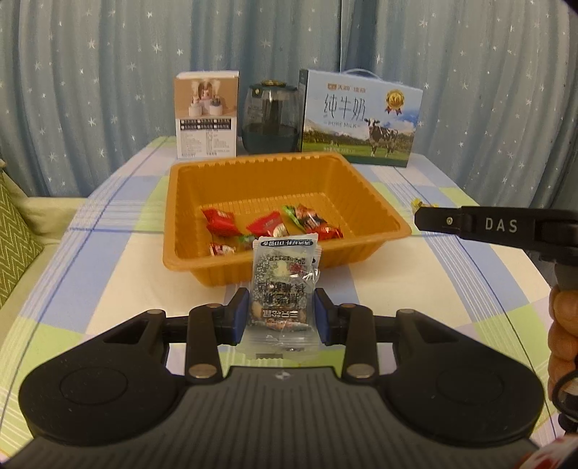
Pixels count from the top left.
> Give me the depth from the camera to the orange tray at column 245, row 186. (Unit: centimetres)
41.4 cm
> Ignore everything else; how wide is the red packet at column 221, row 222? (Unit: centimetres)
3.6 cm
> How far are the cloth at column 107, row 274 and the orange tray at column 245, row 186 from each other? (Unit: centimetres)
24.2 cm
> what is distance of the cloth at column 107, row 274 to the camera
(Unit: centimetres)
28.3 cm
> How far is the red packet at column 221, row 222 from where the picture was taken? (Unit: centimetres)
33.5 cm
